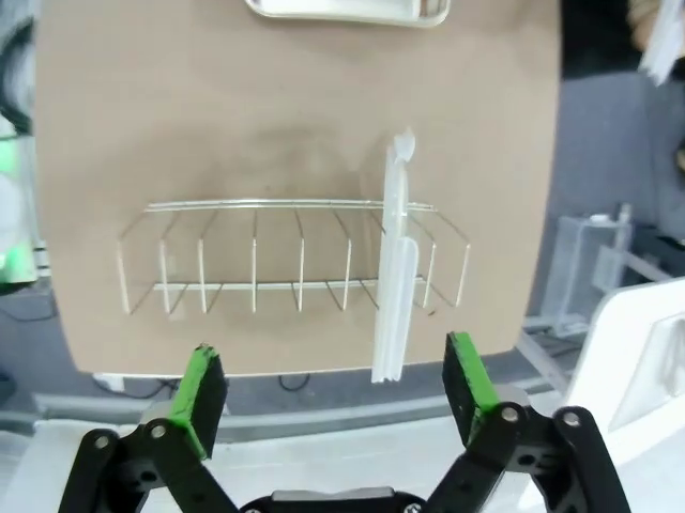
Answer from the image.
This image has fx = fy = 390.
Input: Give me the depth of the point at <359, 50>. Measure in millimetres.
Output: approx. 346 mm
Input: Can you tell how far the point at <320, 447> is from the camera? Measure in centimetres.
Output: approx. 158.8 cm
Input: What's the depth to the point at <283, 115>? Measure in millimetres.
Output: approx. 357 mm
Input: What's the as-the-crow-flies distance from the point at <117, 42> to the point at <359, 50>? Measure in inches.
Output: approx. 9.9 in
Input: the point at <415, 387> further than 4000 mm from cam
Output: no
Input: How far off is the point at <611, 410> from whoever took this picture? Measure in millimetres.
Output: approx. 672 mm
